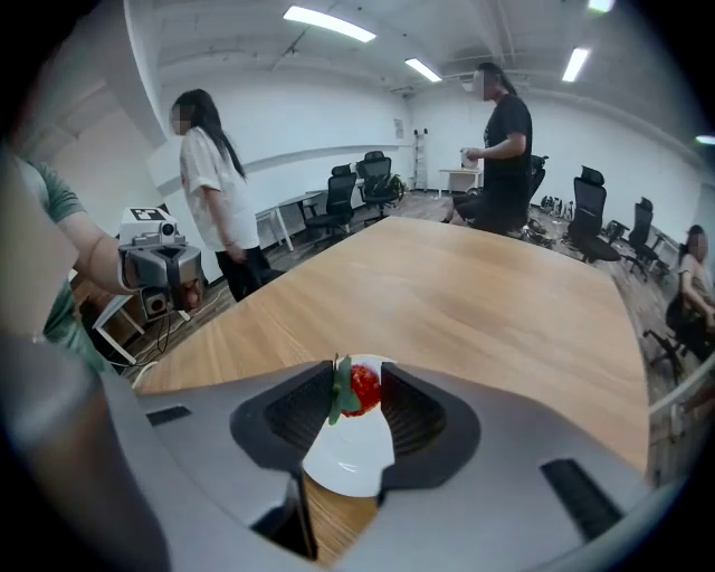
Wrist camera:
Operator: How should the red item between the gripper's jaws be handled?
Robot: Grip it gently so it doesn't get squashed.
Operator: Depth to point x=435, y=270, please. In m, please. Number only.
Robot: 0.36
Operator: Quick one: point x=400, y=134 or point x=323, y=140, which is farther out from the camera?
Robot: point x=400, y=134
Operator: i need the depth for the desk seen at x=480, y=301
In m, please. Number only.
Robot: 0.27
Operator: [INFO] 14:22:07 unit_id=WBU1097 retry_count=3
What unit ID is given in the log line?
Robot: WBU1097
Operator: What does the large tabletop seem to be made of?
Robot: It seems to be made of wood or a wood-look laminate.
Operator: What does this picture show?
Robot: A gripper is positioned over a white plate with a red strawberry-like item with green leaves on a table, in an office where several people and black chairs are around.
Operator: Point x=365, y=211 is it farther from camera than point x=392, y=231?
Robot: Yes
